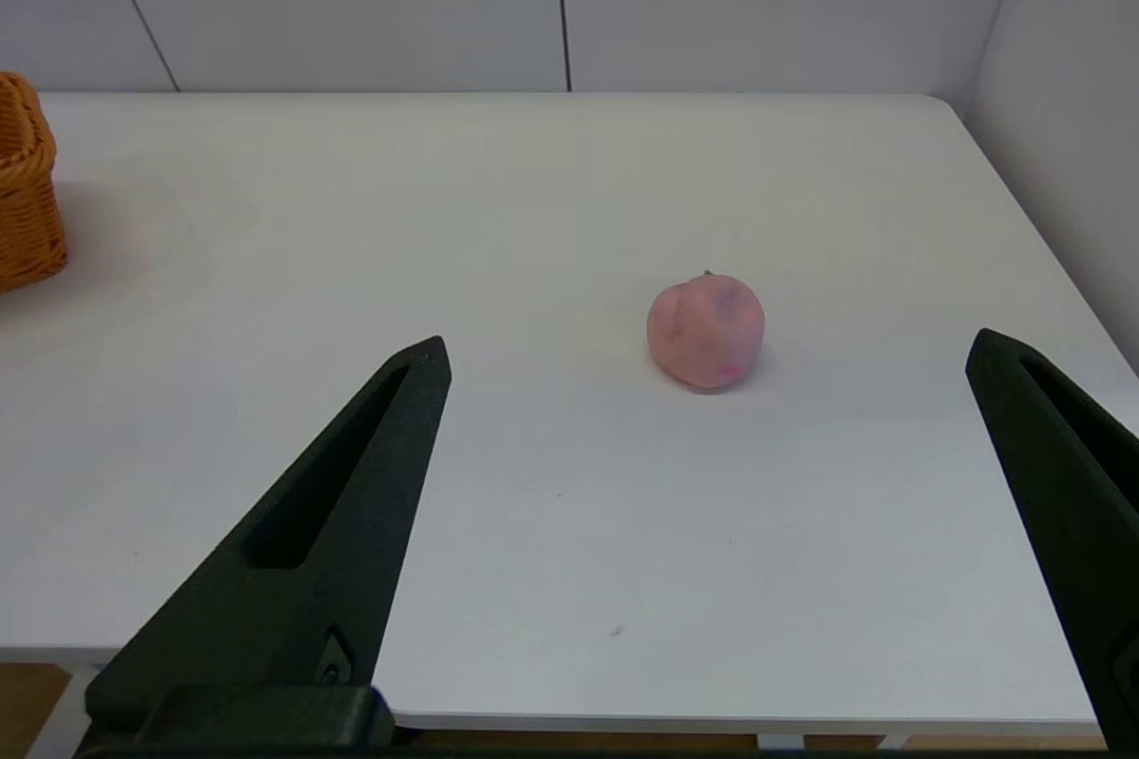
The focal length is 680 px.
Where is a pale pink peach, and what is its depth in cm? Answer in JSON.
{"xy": [707, 317], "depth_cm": 36.3}
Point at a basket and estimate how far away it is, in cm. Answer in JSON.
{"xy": [17, 246], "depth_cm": 45.5}
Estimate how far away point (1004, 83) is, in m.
0.625
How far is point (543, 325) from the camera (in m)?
0.440
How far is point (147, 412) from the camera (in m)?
0.394
